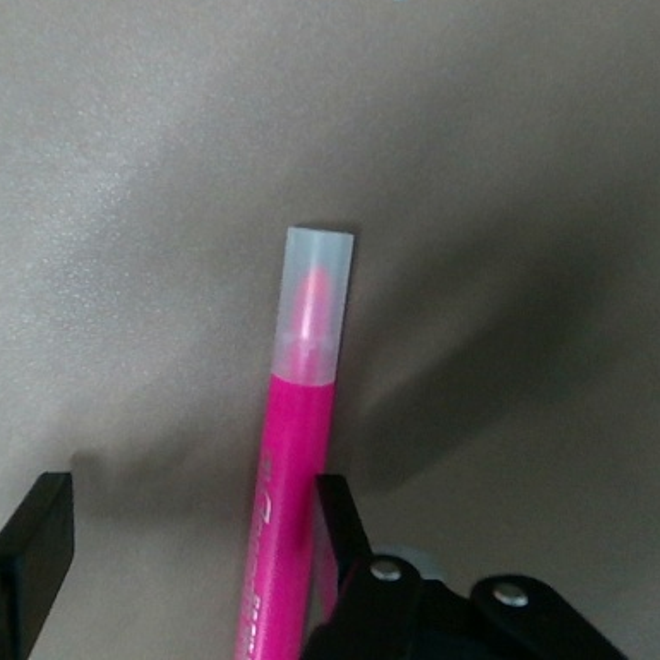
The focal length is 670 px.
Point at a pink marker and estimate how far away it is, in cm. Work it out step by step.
Pixel: (318, 256)
Opposite edges: (261, 442), (325, 450)
Apparent span = √((325 - 261)² + (450 - 442)²) = 64 px
Physical span ≈ 1.5 cm
Depth = focal length · physical span / apparent span = 670 · 1.5 / 64 = 15.7 cm
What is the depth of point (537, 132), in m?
0.155
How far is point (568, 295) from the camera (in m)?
0.157
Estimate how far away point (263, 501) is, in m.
0.154
